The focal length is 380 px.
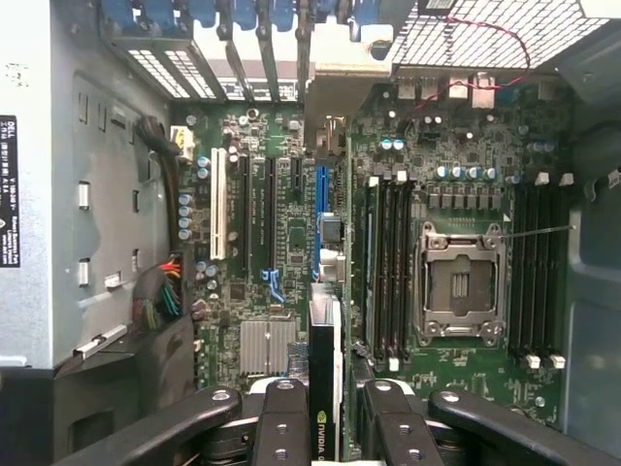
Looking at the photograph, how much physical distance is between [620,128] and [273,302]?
0.929 feet

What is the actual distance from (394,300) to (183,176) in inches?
7.76

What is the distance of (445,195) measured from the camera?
1.013 feet

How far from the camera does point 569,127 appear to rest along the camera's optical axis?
311mm

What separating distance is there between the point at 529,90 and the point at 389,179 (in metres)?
0.137

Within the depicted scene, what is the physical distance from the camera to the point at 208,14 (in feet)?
0.614

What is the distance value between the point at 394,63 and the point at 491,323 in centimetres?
21.9

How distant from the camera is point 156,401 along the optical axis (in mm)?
220

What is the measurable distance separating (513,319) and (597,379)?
0.068m

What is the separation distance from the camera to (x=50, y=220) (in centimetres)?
16.3

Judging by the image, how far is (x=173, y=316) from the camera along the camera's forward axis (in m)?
0.277

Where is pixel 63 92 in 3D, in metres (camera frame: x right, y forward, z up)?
(-0.111, 0.170, 0.065)

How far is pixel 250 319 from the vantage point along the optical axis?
1.021ft

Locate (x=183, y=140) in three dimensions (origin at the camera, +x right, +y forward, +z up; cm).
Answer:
(-9.3, 28.2, 7.2)

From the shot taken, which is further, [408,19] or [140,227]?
[140,227]

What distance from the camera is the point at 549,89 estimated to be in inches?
11.38

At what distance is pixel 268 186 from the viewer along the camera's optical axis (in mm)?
307

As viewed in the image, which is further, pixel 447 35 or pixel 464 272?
pixel 464 272

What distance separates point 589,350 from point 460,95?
0.221 m

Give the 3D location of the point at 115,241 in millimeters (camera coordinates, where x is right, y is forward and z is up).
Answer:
(-113, 222, -2)

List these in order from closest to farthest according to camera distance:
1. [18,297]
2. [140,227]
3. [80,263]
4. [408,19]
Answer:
[18,297], [80,263], [408,19], [140,227]

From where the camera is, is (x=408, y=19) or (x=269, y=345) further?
(x=269, y=345)

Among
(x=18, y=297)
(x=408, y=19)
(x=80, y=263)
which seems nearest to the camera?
(x=18, y=297)
